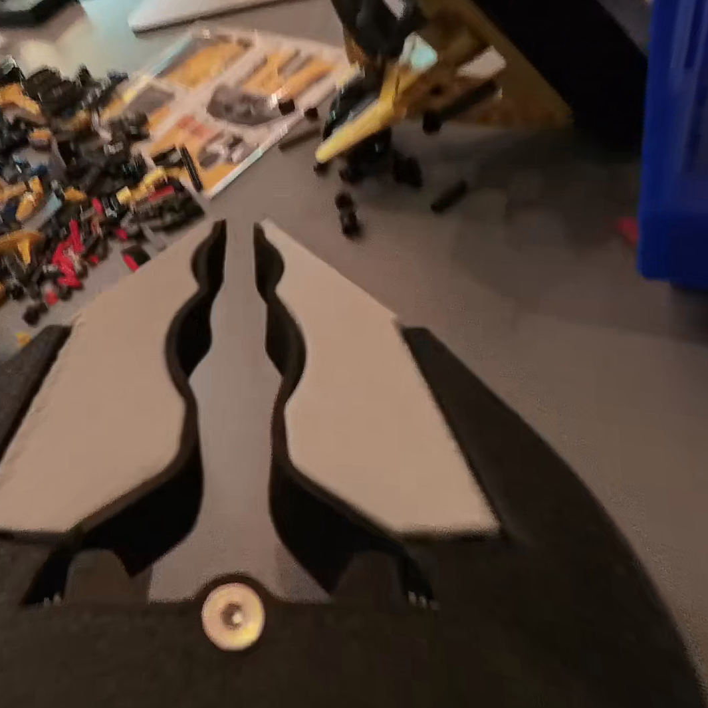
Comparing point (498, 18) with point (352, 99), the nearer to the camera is point (498, 18).
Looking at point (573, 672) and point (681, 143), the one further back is point (681, 143).
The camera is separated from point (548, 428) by 17 cm.
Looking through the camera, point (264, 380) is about 20 cm away.
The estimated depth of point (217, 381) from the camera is 21 cm.
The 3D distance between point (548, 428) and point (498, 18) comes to 13 cm.
